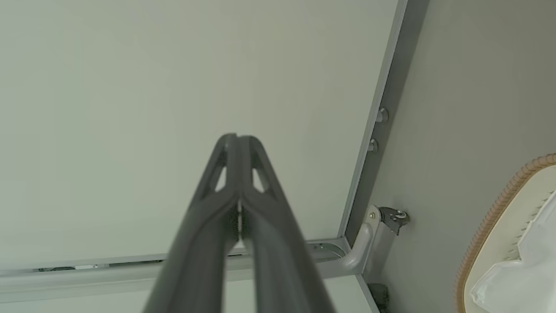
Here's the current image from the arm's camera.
Q1. If I'm looking through this camera, how far away is the basket at x=499, y=212?
A1. 468 millimeters.

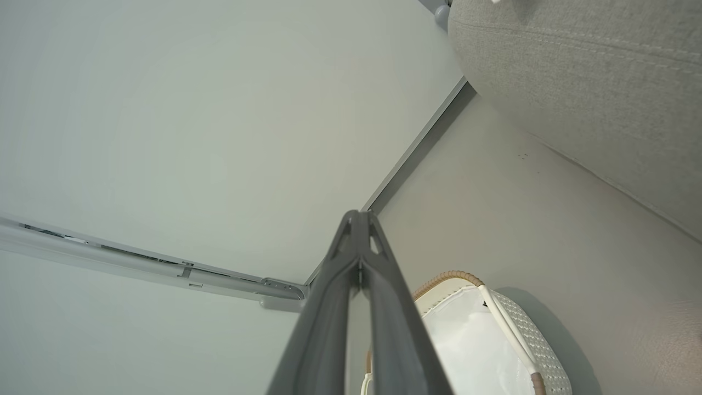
Q2. If I'm looking through this camera, how far away is the basket at x=455, y=276?
A2. 433 millimeters.

